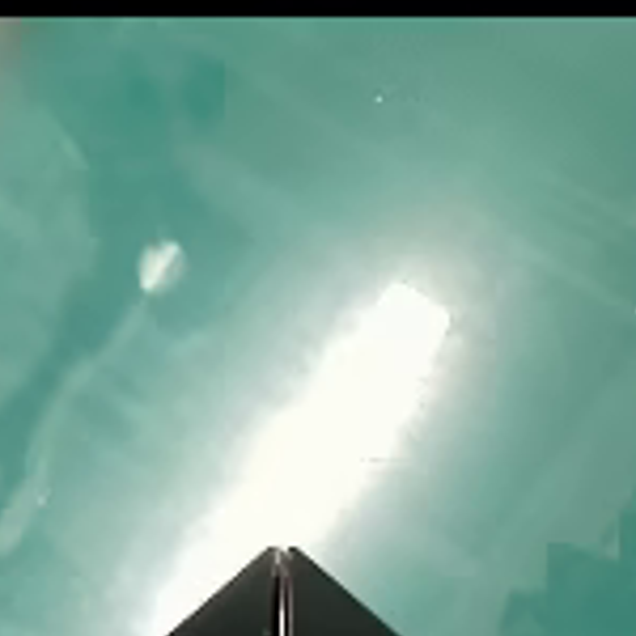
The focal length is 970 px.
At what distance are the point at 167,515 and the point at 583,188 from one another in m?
0.217

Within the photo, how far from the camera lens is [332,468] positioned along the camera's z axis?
1.335 feet

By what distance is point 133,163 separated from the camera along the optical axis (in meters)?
0.439

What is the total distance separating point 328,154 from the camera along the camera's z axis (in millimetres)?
431

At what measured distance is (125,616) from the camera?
0.409 m

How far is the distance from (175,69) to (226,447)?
171mm

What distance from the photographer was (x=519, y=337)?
40.0cm

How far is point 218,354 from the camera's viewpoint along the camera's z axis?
42.3 cm

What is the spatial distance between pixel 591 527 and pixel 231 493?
0.146m

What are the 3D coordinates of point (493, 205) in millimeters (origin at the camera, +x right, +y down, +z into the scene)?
(71, -45, 412)

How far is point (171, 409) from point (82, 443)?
0.043 m

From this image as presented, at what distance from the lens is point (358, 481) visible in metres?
0.404

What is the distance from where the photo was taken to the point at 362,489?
1.322ft

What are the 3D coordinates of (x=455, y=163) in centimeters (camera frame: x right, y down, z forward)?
(5.6, -6.3, 41.9)

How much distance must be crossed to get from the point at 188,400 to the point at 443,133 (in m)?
0.155

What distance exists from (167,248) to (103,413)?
3.09 inches

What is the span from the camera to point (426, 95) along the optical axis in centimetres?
42.7

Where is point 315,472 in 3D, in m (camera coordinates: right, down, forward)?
(-0.001, 0.065, 0.408)
